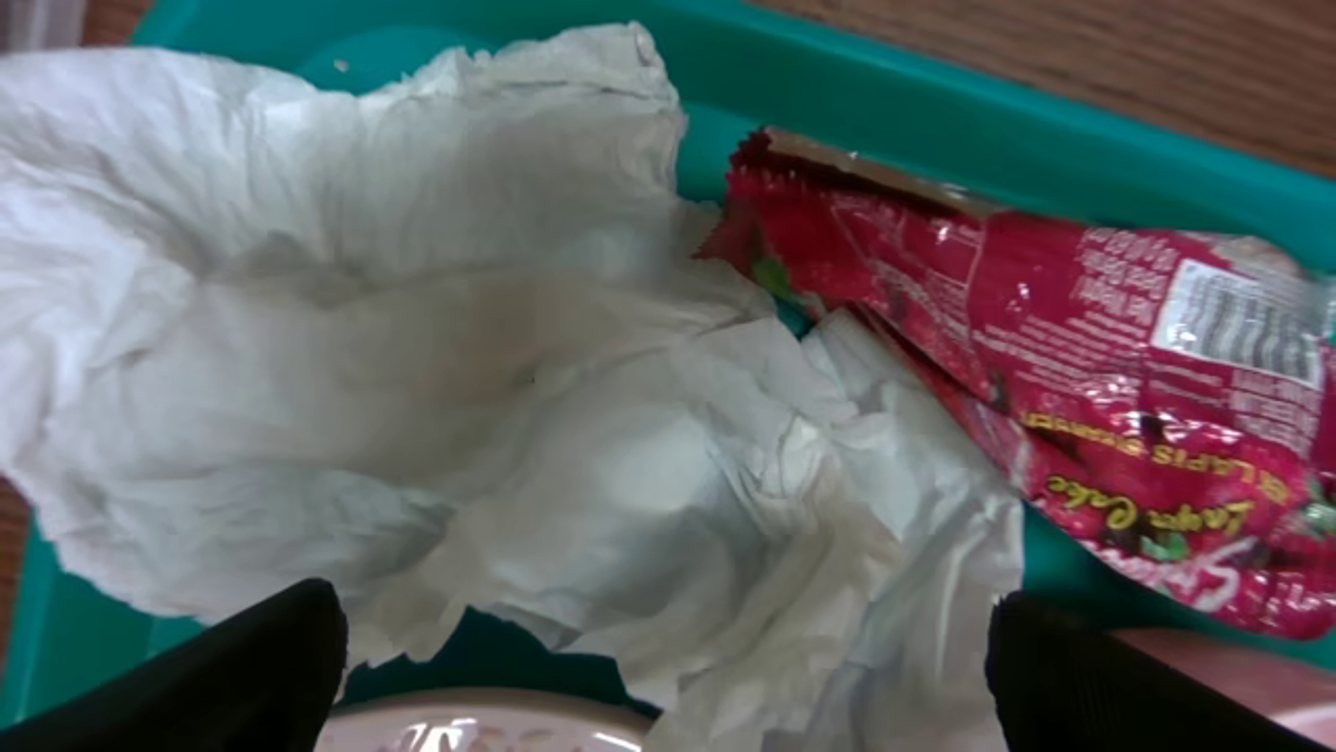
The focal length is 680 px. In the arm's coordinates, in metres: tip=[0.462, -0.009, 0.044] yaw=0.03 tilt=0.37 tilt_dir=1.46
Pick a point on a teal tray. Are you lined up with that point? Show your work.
Teal tray: pixel (767, 69)
Where the gripper would land: (658, 560)
Gap right in the picture ≈ 0.020 m
Gap up in the picture ≈ 0.087 m
Picture right, in the arm's axes = (cos(yaw), sin(yaw)) = (cos(0.03), sin(0.03)) = (1.000, 0.030)
Picture up, in the arm's axes = (-sin(yaw), cos(yaw)) = (-0.030, 1.000)
Move = gap right × picture right + gap up × picture up = 0.020 × (1.000, 0.030) + 0.087 × (-0.030, 1.000) = (0.017, 0.088) m
New position = tip + move = (0.462, -0.009) + (0.017, 0.088) = (0.479, 0.079) m
Distance to move = √(0.017² + 0.088²) = 0.090 m
Lined up (within 0.02 m)? 0.090 ≥ 0.02, so no
